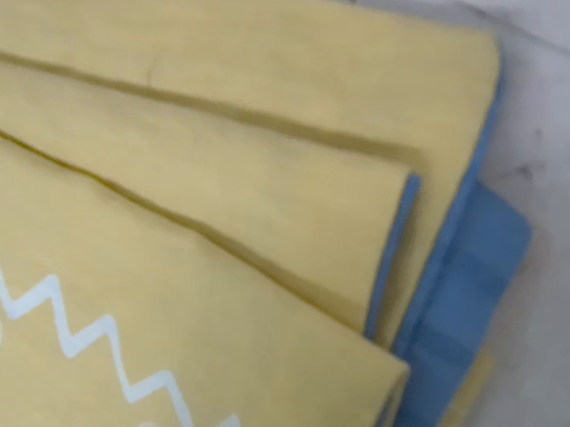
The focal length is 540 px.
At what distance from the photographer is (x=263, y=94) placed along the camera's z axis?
0.312ft

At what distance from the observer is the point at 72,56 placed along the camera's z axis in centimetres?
10.6

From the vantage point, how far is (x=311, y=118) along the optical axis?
0.093 m

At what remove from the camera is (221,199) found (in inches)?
3.50

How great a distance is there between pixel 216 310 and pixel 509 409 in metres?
0.049

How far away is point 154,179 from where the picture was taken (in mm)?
94

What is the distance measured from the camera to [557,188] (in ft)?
0.280

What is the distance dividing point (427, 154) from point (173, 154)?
4.1 cm

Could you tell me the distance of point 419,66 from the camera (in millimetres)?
89

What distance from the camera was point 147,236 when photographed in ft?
0.298

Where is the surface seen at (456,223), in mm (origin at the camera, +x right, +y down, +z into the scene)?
(25, 2, 85)

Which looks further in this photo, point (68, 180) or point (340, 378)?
point (68, 180)

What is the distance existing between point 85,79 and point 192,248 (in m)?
0.041

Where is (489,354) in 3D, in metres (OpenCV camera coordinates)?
(0.033, 0.022, 0.087)

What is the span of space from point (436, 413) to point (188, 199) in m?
0.052

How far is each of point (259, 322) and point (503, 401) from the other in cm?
4.1

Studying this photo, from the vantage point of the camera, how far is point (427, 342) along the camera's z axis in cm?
8.3

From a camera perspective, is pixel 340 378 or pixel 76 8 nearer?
pixel 340 378

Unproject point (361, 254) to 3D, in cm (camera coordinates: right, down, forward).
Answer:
(1.1, 0.6, 8.1)

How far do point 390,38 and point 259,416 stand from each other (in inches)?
2.32
